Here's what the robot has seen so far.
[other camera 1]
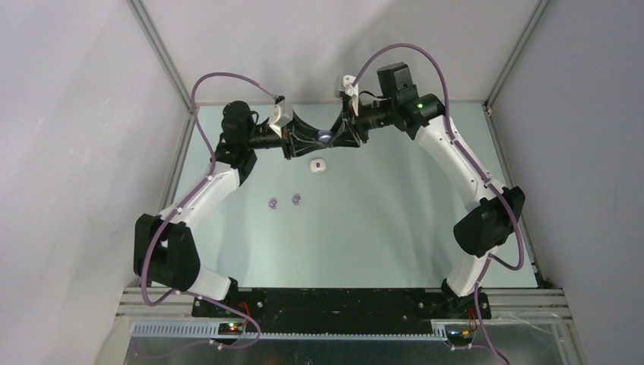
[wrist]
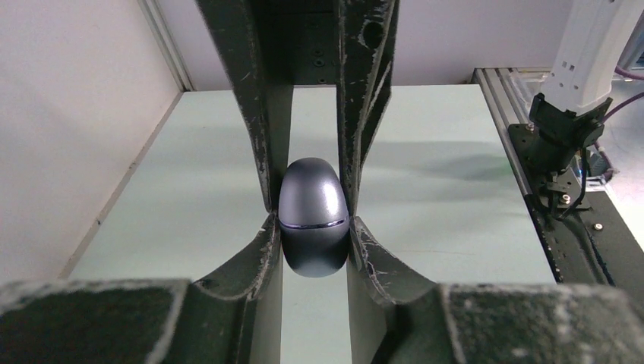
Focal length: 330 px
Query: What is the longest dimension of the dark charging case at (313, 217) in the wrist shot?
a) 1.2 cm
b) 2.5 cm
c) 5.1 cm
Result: c
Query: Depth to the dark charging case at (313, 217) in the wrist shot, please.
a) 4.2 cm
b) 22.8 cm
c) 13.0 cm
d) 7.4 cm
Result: c
